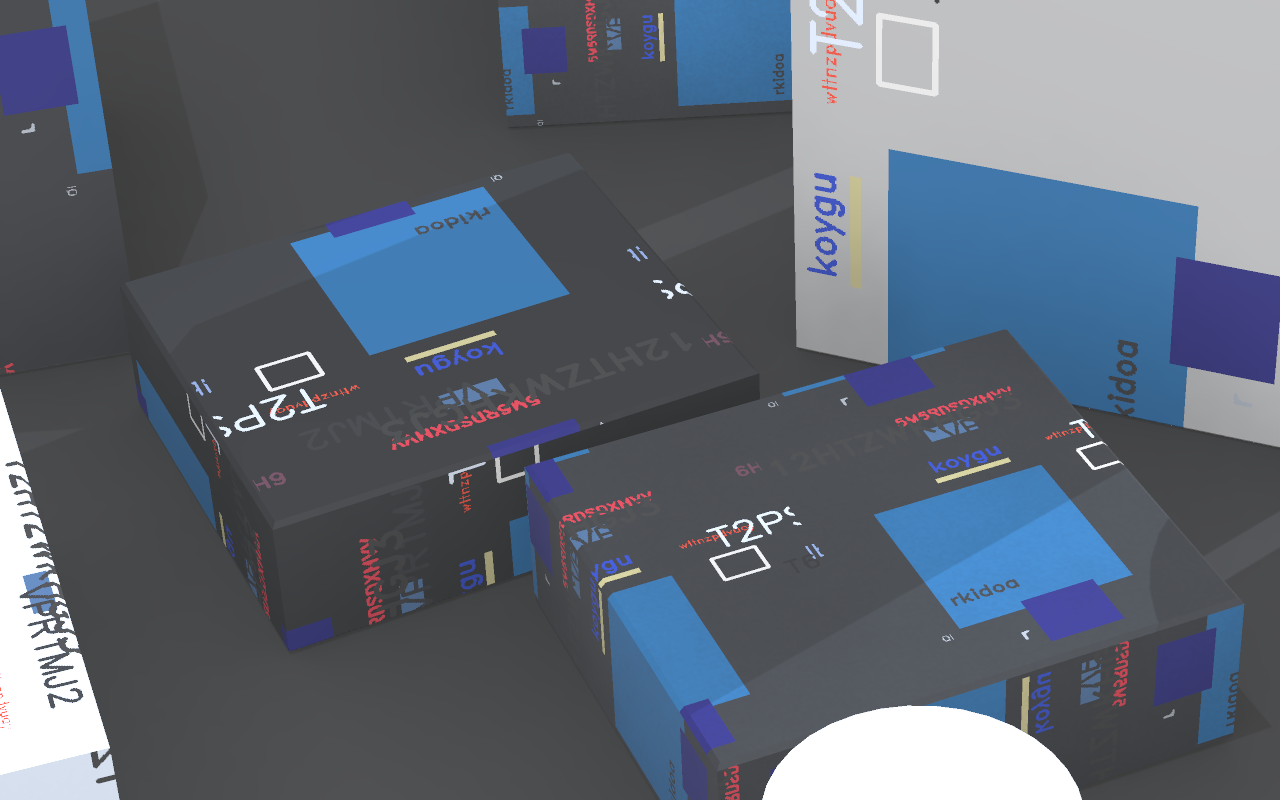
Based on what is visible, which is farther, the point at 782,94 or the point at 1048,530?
the point at 782,94

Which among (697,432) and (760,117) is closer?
(697,432)

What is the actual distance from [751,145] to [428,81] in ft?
0.224

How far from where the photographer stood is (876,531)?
515mm

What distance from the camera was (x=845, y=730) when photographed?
32.8cm

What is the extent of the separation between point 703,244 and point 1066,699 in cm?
15.6

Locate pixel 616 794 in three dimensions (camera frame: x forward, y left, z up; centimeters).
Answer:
(51.2, 0.4, -5.9)

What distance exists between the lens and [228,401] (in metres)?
0.550

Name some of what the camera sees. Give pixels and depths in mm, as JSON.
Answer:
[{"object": "box", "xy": [414, 385], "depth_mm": 551}]

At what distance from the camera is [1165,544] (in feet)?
1.671

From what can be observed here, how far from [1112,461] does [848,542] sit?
45 mm

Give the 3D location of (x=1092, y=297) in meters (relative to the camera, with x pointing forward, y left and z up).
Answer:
(0.567, -0.075, 0.017)

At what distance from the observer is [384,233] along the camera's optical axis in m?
0.586

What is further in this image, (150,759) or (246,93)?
(246,93)

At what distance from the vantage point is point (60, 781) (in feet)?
1.359

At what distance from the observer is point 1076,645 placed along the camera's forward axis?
492 mm

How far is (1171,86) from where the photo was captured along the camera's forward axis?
53.7 cm

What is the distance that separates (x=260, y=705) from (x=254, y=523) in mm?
28
